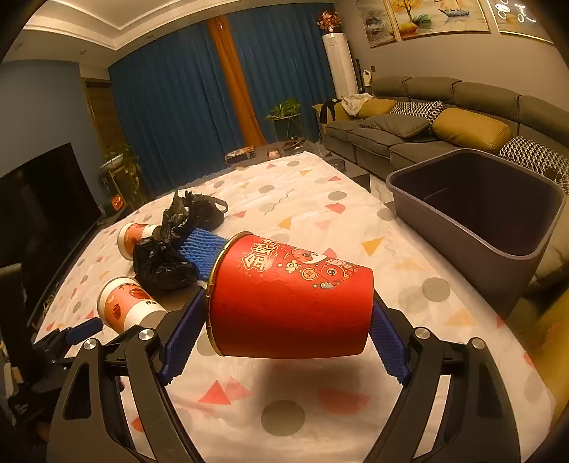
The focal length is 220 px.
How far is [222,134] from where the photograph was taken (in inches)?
111.61

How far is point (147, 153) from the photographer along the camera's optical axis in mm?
2666

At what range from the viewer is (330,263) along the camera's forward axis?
0.11m

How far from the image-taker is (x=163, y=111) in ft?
8.01

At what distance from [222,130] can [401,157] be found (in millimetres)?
2469

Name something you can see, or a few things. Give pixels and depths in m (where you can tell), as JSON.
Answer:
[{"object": "bin", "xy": [473, 228]}, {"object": "red cup", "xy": [288, 303], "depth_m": 0.095}]

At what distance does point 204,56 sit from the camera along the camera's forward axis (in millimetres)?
2185

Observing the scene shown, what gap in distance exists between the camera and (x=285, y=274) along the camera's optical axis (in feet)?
0.34

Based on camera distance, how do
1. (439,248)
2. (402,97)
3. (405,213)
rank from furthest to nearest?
(402,97)
(405,213)
(439,248)

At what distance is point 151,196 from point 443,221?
11.934 ft

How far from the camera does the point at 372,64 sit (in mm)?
2165

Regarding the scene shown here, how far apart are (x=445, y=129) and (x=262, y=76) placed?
2.48m

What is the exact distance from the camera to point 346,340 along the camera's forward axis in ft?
0.30

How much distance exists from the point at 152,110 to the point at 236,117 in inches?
50.44

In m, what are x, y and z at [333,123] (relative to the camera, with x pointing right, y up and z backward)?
(0.569, 1.237, -2.237)

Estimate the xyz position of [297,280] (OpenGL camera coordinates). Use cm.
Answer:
(0.7, -2.2, -10.1)

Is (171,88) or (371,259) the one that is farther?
(171,88)

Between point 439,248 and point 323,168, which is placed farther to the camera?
point 323,168
